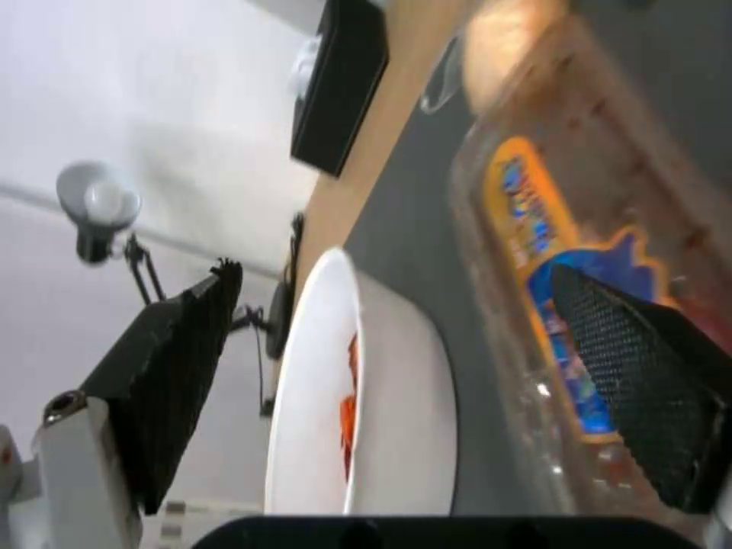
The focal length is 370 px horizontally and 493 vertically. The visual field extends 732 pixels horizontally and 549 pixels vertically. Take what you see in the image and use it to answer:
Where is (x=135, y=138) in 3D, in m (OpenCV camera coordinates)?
(-0.467, -0.200, 0.748)

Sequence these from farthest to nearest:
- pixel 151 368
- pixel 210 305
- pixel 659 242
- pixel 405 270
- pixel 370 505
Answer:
pixel 405 270
pixel 370 505
pixel 659 242
pixel 210 305
pixel 151 368

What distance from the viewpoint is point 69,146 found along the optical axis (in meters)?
0.747

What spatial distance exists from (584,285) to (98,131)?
887mm

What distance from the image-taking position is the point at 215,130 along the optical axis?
0.751m

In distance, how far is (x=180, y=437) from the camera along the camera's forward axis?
3.55 inches

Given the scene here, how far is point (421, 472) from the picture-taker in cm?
24.4

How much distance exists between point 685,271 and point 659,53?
90 millimetres

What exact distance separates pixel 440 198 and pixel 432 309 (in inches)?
3.22

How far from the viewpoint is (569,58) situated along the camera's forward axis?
24.0 cm

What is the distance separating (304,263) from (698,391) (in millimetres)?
757

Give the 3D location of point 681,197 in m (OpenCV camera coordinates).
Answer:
(0.144, -0.025, 0.168)

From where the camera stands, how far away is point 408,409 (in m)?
0.244

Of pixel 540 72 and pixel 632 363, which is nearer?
pixel 632 363

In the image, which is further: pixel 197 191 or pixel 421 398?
pixel 197 191

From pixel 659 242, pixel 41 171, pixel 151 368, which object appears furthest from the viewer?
pixel 41 171

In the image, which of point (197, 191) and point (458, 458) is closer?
point (458, 458)

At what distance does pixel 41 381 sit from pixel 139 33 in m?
0.574

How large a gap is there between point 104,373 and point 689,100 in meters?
0.240

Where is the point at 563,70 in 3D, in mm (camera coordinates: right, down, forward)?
(130, -98, 243)

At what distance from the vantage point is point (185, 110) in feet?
2.361

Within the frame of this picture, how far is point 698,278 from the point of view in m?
0.155

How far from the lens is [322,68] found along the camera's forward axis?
1.849ft
